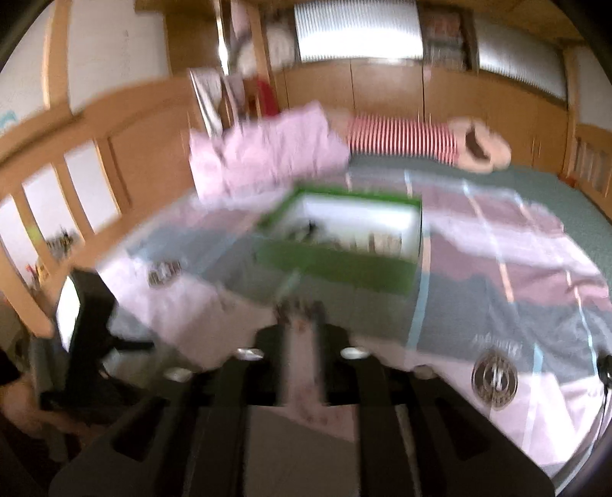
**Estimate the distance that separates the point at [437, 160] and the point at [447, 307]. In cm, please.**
82.4 cm or so.

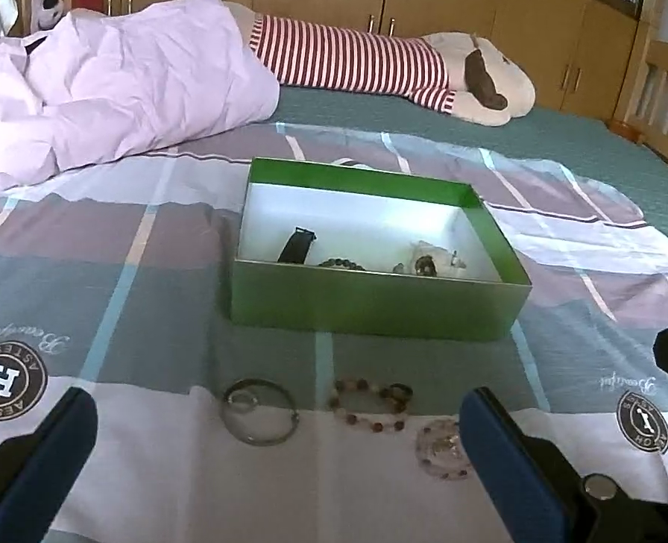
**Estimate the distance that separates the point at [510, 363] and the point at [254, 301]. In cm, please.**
25.1 cm or so.

